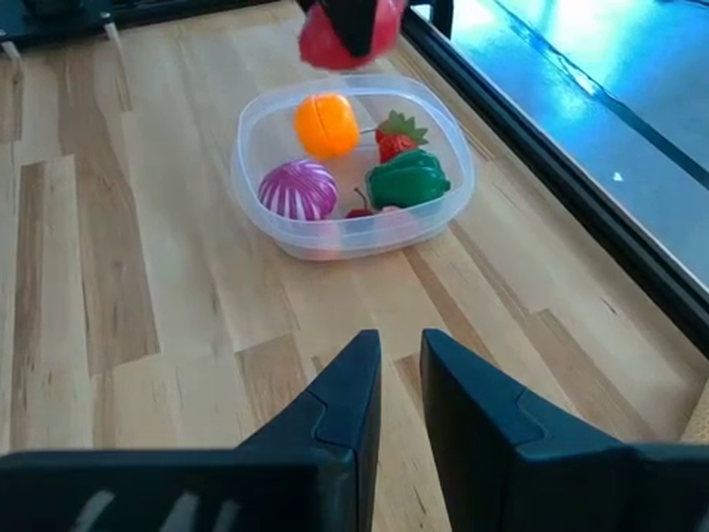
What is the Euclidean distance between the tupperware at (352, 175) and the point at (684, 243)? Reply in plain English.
Approximately 157.1 cm.

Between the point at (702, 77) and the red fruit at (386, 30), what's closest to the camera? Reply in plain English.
The red fruit at (386, 30), I think.

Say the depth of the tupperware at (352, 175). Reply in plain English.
The camera is 40.1 cm from the tupperware at (352, 175).

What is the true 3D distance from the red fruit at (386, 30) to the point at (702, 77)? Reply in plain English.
248.7 cm or so.

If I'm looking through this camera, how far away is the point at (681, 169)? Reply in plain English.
176.3 cm from the camera.

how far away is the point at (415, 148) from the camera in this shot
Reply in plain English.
About 37.3 cm.

